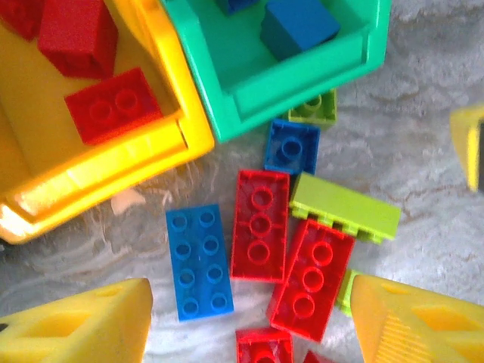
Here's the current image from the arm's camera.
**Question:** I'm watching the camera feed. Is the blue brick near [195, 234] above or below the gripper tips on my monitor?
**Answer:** Above

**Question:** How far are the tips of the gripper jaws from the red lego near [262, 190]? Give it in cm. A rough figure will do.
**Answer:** 9 centimetres

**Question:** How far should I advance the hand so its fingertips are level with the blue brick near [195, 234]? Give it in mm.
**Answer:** 74 millimetres

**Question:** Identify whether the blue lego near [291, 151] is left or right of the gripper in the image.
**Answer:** Right

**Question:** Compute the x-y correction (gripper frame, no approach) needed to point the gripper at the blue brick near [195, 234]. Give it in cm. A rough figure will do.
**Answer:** Left: 3 centimetres, down: 3 centimetres

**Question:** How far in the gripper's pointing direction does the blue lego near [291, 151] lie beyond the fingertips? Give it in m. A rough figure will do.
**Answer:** 0.11 metres

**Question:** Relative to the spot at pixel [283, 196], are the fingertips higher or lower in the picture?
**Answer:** Lower

